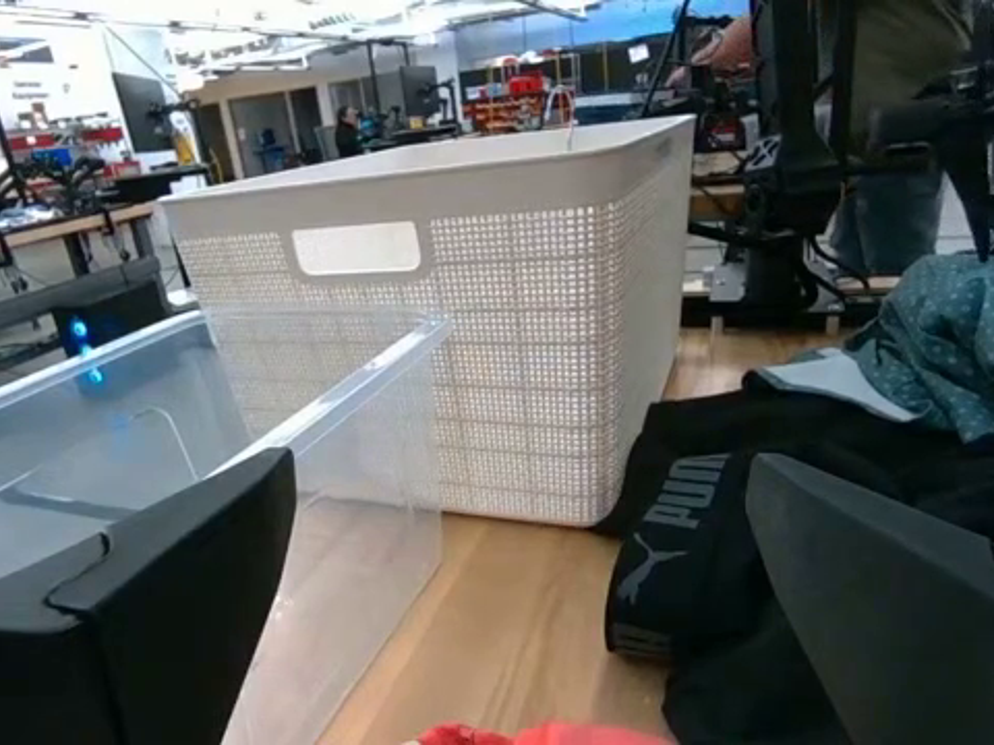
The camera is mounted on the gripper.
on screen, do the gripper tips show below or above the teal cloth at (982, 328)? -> below
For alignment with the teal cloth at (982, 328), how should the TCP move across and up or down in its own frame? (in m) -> right 0.283 / down 0.047
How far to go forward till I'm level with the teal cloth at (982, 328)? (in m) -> 0.269
